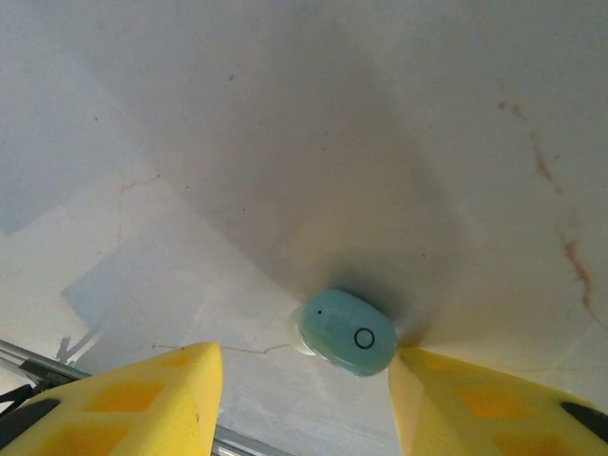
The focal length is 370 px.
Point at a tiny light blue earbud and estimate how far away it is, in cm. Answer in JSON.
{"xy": [340, 327], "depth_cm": 7.8}
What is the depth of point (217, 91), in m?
0.067
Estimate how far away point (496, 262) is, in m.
0.061
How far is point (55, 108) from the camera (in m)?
0.093
